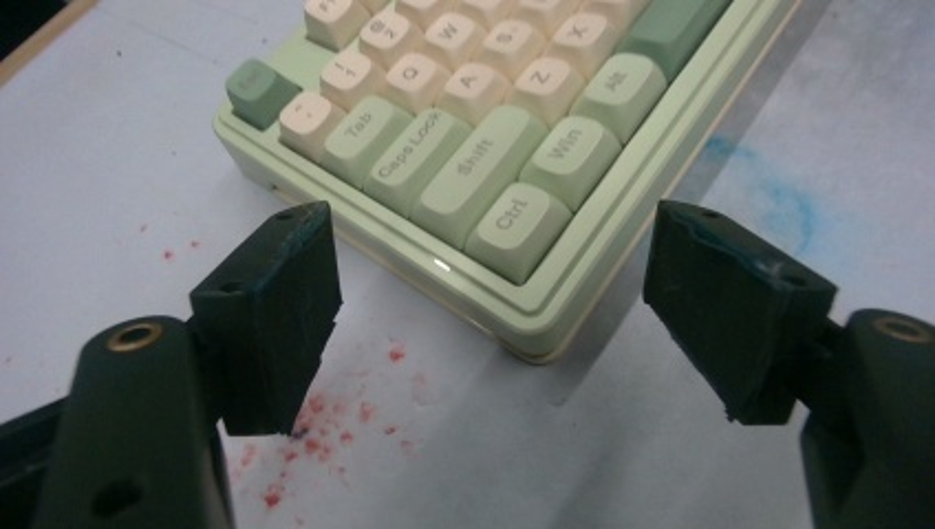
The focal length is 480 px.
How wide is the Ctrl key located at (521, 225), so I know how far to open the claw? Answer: 1.6 centimeters.
